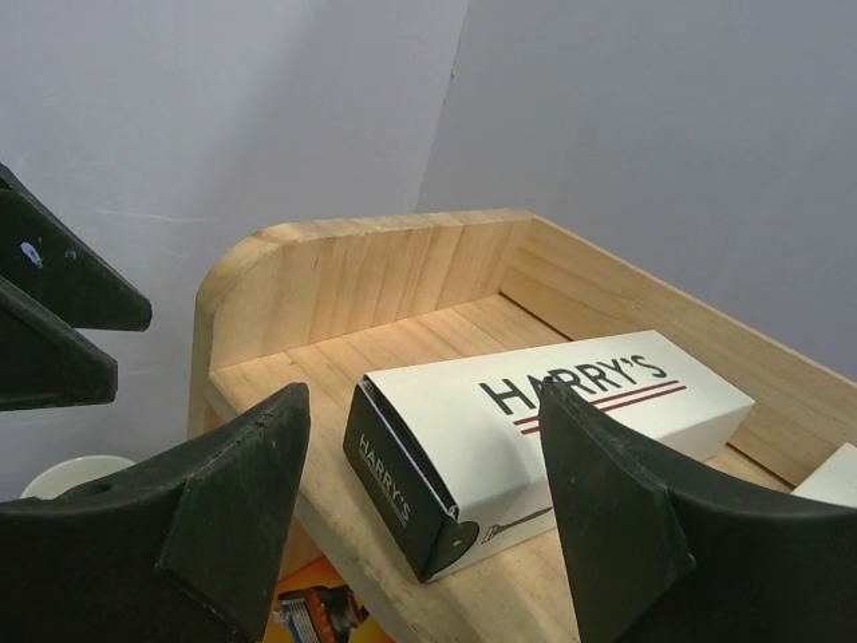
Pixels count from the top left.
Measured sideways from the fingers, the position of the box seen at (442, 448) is 0.2 inches right.
